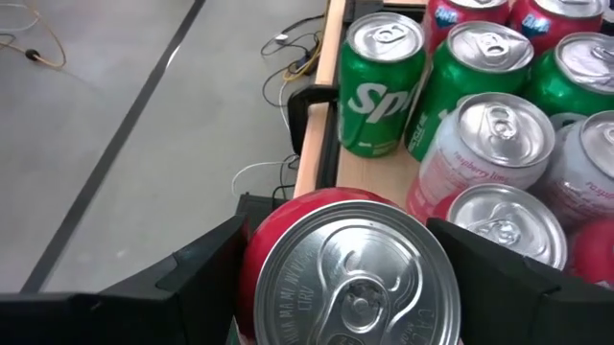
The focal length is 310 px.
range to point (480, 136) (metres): 0.2
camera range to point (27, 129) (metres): 1.5
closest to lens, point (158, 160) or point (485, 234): point (485, 234)
